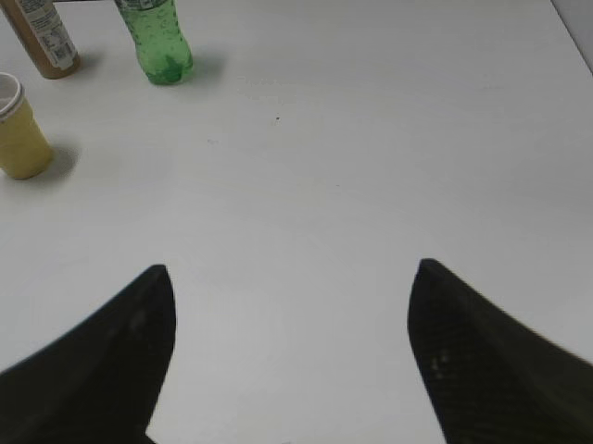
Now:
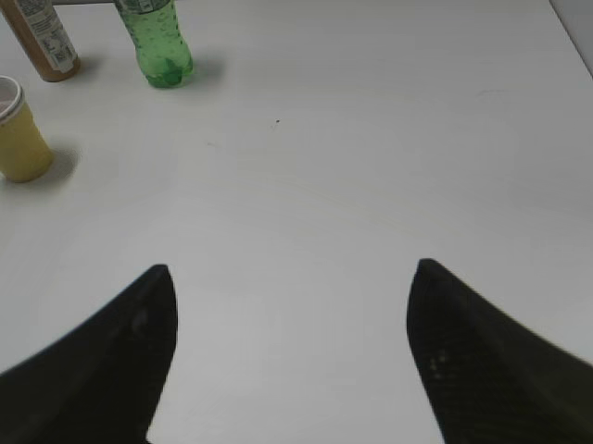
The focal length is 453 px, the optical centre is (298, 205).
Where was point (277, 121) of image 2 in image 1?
[277, 118]
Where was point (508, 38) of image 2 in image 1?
[508, 35]
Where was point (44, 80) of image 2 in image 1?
[44, 77]
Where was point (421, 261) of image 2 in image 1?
[422, 261]
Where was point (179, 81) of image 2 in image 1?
[179, 78]
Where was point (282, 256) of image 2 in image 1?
[282, 253]
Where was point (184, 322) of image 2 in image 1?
[184, 319]
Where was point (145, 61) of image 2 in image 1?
[145, 58]
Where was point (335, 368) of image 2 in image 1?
[335, 365]
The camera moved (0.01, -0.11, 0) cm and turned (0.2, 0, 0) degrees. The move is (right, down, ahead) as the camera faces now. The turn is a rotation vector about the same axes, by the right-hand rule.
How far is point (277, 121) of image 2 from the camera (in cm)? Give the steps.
Match in image 1: (277, 118)
Lens distortion: small
Corrected for the turn = (277, 118) rotated by (-0.2, 0, 0) degrees = (277, 120)
Parallax in y = 120 − 121 = -1 px, too small to triangulate
Depth by eye ≈ 48.2 cm
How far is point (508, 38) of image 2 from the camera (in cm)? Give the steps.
Match in image 1: (508, 35)
Lens distortion: small
Corrected for the turn = (508, 35) rotated by (-0.2, 0, 0) degrees = (508, 37)
Parallax in y = 37 − 38 = -1 px, too small to triangulate
Depth by eye ≈ 53.7 cm
